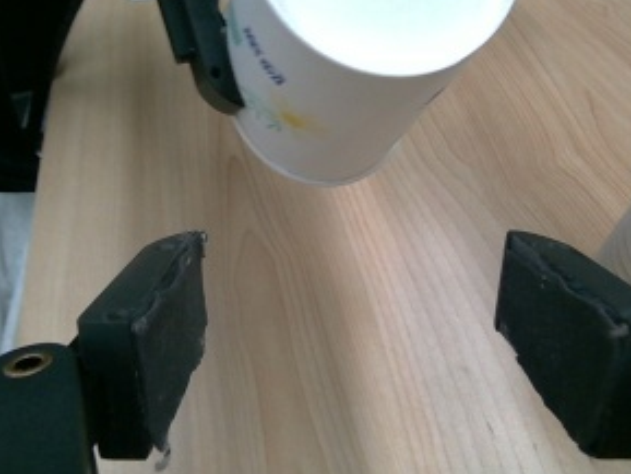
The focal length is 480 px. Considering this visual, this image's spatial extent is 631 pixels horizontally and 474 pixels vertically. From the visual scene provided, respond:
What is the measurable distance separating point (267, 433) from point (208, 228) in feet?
0.384

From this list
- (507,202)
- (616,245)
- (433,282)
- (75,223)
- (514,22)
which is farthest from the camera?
(514,22)

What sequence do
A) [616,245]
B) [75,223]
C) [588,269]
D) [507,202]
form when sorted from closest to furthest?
[588,269] < [616,245] < [507,202] < [75,223]

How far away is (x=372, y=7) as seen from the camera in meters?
0.104

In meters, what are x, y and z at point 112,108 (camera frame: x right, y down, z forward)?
(-0.144, -0.091, 0.334)

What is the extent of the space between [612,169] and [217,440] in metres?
0.248

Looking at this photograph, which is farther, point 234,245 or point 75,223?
point 75,223

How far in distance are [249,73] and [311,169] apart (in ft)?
0.114

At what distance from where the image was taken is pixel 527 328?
8.9 centimetres

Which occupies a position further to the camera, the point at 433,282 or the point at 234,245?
the point at 234,245

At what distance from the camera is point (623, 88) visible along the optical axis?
296 millimetres

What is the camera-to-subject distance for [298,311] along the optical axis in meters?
0.232

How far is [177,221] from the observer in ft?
0.890

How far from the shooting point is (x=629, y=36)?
324 mm

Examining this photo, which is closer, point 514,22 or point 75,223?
point 75,223

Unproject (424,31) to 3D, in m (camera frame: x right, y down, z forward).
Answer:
(0.024, -0.045, 0.105)

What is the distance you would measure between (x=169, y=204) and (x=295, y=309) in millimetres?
105

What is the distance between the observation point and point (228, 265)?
0.251 metres

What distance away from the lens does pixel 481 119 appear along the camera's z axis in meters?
0.292

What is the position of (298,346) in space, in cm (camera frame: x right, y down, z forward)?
(-0.8, 5.1, 22.2)

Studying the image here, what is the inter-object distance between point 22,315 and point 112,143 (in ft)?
0.411

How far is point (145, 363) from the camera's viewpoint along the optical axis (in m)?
0.069
